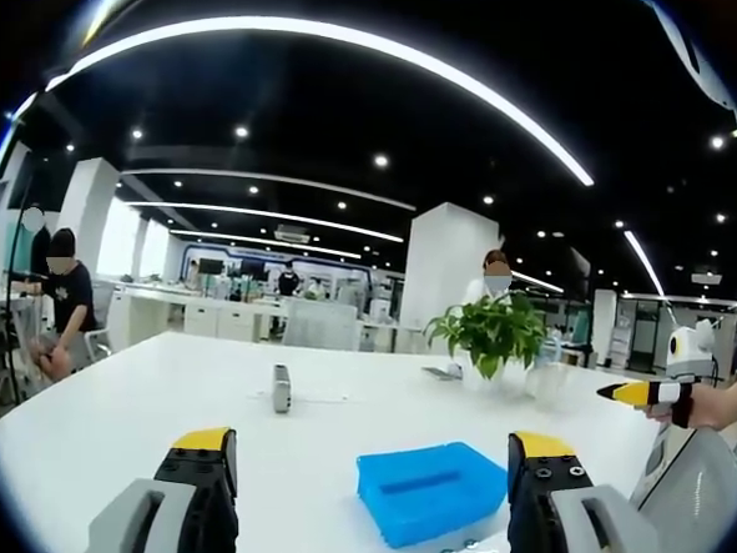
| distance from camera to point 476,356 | 71 cm. |
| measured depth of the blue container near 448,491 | 25 cm. |
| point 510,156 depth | 224 cm. |
